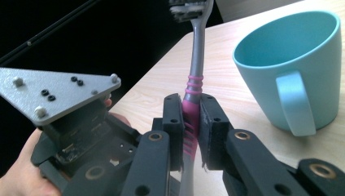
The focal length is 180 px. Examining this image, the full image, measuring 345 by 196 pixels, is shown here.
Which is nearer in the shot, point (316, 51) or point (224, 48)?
point (316, 51)

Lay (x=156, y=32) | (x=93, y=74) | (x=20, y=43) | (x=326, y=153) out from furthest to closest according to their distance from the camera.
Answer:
1. (x=156, y=32)
2. (x=93, y=74)
3. (x=20, y=43)
4. (x=326, y=153)

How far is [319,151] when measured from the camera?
170mm

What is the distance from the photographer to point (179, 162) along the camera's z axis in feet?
0.27

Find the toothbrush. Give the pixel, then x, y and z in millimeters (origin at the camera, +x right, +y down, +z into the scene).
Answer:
[197, 52], at (14, -24, 93)

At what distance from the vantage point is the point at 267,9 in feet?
4.71

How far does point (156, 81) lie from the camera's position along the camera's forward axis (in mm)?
540

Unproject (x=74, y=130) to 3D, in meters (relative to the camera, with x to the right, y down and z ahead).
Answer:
(-0.076, 0.026, 0.136)

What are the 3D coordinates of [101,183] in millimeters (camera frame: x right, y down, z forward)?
(-21, 25, 51)

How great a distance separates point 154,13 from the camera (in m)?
1.48

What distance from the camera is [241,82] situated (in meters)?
0.31

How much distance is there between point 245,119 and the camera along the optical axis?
0.25 m

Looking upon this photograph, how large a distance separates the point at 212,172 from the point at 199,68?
167 mm

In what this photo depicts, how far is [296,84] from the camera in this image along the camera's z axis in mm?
131

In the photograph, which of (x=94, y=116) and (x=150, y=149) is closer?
(x=150, y=149)

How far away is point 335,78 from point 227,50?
0.29 m

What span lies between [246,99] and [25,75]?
0.27m

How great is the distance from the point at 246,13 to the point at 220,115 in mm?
1772

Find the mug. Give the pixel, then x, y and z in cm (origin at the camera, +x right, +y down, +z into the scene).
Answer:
(293, 61), at (9.3, -2.8, 13.4)
